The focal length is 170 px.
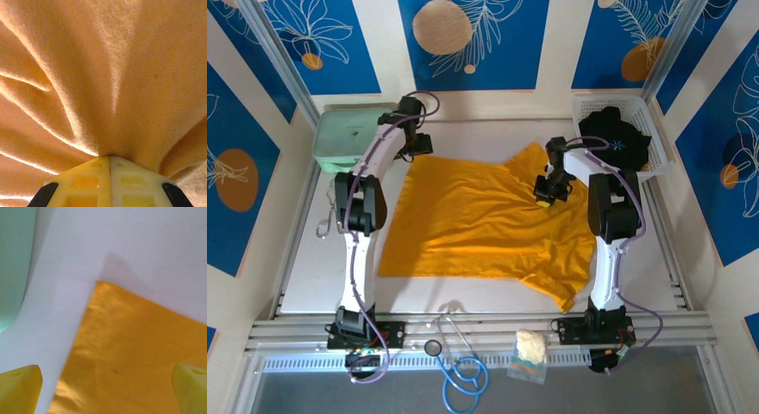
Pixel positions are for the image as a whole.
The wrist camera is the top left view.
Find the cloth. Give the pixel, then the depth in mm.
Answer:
[113, 77], 67 mm

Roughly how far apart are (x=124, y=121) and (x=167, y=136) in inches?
0.78

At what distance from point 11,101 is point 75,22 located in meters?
0.052

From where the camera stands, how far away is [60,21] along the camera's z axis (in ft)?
0.195

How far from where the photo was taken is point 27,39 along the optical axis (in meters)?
0.062

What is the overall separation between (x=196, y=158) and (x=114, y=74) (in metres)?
0.054

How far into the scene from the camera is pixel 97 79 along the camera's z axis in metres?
0.069

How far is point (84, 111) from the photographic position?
0.250 ft

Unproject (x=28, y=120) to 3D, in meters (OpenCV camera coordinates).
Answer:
(-0.040, 0.009, 0.091)

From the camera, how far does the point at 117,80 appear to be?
0.067 metres

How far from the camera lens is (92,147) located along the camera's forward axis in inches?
3.34

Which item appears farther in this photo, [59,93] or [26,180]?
[26,180]

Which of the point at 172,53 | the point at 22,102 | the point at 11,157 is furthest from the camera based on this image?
the point at 11,157

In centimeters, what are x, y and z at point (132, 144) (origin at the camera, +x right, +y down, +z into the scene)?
(1.4, 2.0, 8.1)

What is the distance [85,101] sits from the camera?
0.075 meters

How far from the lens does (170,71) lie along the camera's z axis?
0.199 ft

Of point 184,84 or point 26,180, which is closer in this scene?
point 184,84
